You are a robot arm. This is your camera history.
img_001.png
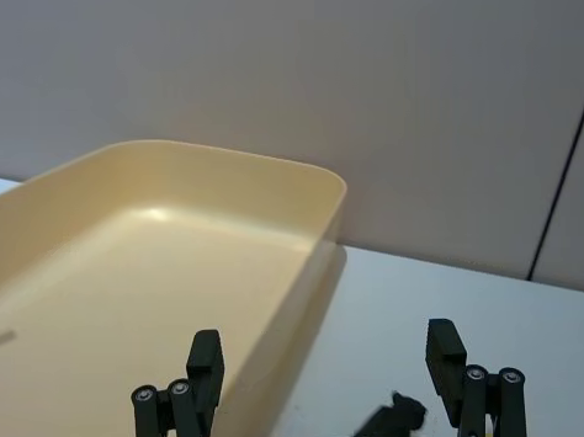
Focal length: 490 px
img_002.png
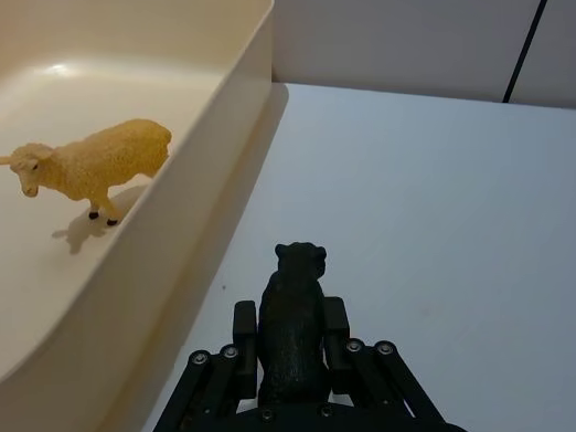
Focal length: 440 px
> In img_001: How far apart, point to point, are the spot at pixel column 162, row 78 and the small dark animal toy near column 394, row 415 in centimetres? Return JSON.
{"result_cm": 38.5}
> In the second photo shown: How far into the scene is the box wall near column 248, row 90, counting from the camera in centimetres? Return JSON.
{"result_cm": 28.3}
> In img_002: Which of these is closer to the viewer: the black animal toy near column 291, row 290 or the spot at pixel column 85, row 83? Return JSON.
{"result": "black animal toy near column 291, row 290"}
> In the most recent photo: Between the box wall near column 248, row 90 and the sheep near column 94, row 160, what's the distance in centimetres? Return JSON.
{"result_cm": 10.6}
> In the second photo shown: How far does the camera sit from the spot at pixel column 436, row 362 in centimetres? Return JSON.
{"result_cm": 20.2}
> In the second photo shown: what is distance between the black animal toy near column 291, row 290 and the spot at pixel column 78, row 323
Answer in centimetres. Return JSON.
{"result_cm": 7.4}
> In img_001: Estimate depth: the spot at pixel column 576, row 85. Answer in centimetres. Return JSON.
{"result_cm": 39.2}
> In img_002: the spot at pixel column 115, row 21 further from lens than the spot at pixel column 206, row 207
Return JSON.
{"result": true}
